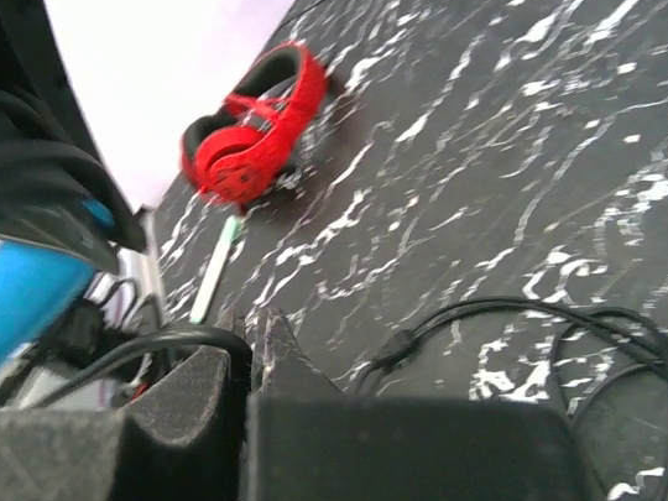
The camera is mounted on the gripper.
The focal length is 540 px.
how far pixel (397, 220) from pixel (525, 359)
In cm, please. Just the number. 14.9
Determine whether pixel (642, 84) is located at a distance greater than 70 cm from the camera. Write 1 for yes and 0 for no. 0
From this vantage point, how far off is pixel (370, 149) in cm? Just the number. 47.0
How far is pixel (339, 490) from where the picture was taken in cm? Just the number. 3.0
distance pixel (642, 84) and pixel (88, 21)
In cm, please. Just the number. 63.3
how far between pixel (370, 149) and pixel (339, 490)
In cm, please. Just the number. 45.3
